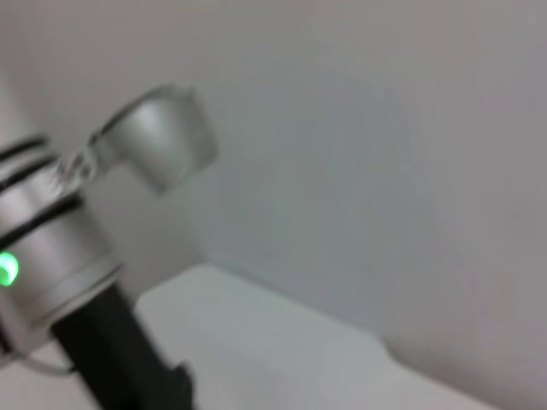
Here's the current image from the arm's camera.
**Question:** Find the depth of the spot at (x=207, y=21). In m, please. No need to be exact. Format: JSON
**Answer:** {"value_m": 0.61}

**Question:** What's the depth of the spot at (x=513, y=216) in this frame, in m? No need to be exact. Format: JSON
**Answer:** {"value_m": 0.41}

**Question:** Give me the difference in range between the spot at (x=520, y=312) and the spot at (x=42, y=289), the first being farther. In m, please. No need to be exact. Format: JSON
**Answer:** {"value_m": 0.14}

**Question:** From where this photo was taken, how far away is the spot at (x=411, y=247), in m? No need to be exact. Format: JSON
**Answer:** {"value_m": 0.51}

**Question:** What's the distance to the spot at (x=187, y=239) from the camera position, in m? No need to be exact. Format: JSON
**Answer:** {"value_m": 0.86}

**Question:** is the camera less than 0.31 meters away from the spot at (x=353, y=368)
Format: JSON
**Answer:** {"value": false}

